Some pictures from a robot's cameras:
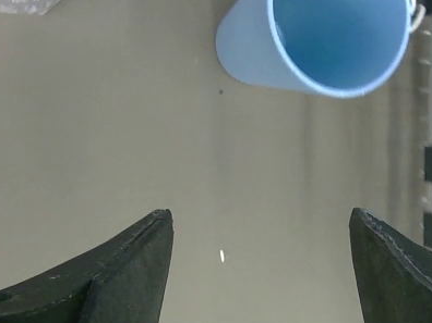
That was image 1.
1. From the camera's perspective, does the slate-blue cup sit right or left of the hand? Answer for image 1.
right
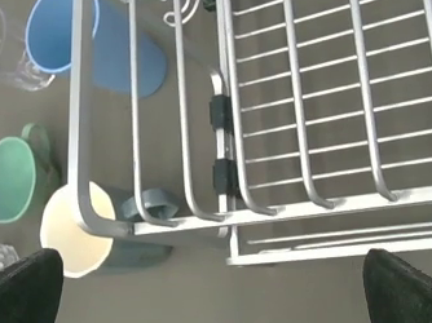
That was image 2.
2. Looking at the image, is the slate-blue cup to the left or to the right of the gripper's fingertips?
left
